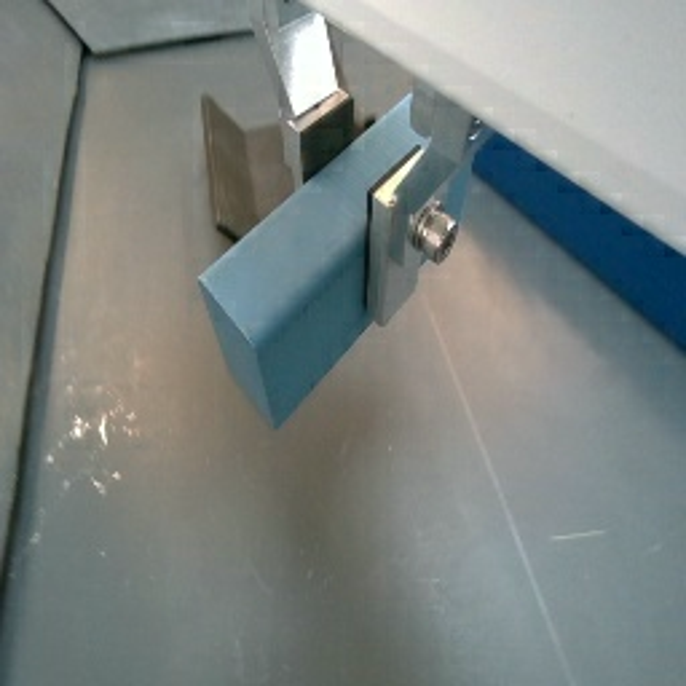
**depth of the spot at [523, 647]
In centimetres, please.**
approximately 19 centimetres

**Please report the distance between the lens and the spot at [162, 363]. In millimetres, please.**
approximately 261 millimetres

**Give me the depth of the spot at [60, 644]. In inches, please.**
approximately 8 inches

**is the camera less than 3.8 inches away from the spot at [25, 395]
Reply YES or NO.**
NO

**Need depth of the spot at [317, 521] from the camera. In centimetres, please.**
approximately 22 centimetres

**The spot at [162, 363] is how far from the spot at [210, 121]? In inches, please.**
approximately 6 inches

